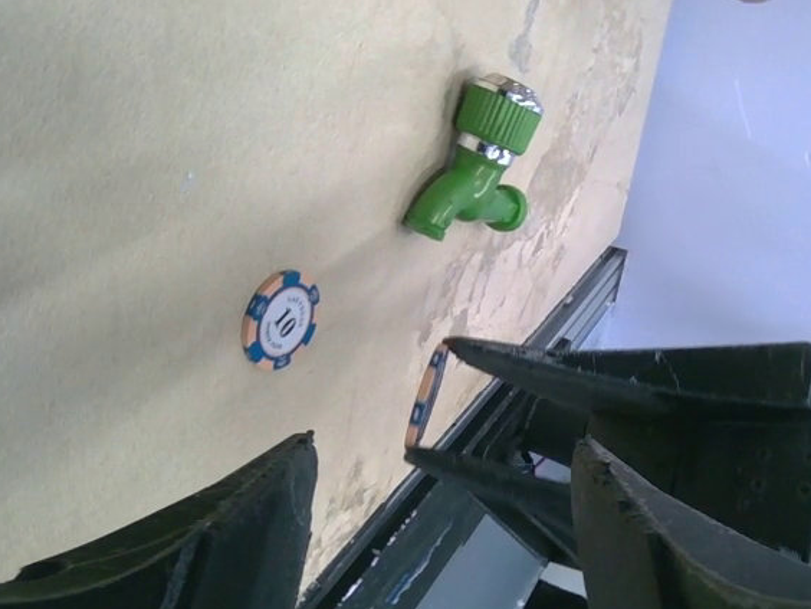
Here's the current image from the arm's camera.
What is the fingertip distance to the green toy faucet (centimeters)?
About 18.7 cm
